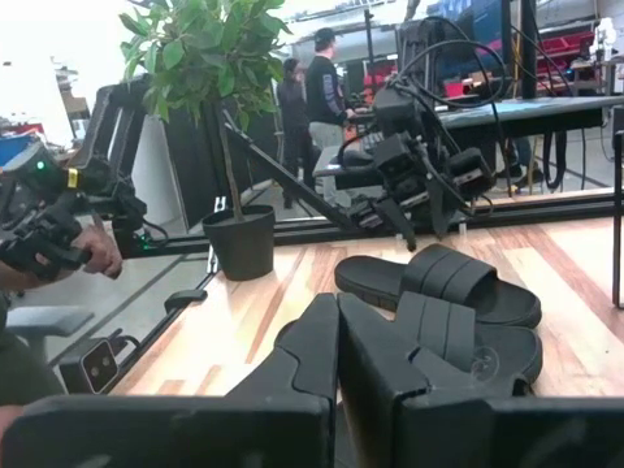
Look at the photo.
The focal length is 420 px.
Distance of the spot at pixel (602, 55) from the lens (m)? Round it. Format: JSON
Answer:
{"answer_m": 4.07}
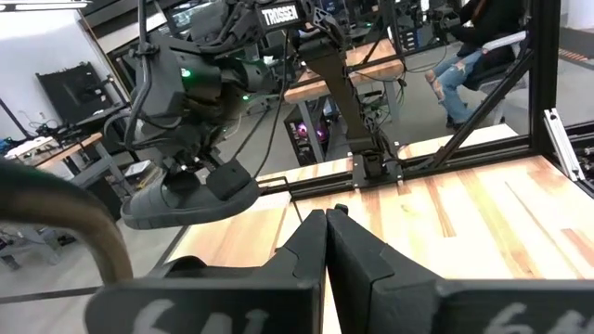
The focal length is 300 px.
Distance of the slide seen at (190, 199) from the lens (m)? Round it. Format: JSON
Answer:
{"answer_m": 0.40}
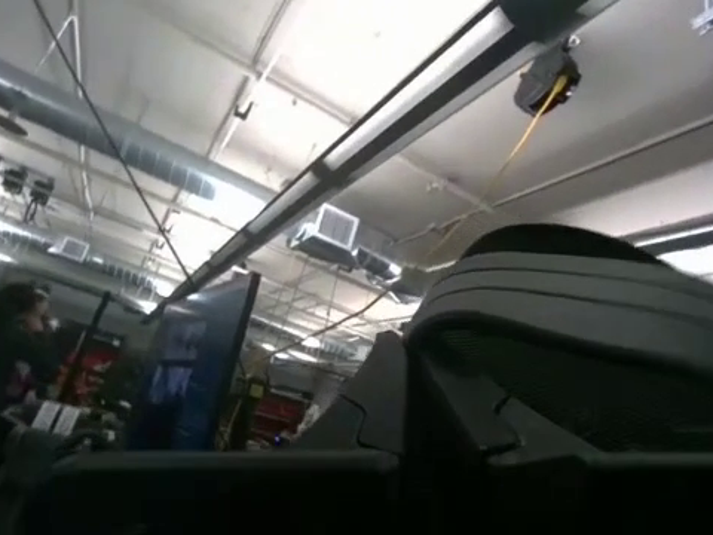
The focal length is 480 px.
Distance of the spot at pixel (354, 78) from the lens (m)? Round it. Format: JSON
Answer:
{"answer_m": 2.87}
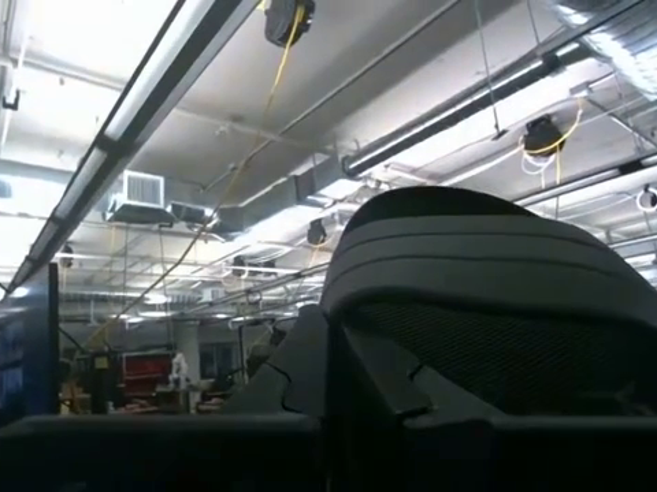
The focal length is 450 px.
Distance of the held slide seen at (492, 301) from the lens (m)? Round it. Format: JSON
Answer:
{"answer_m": 0.10}
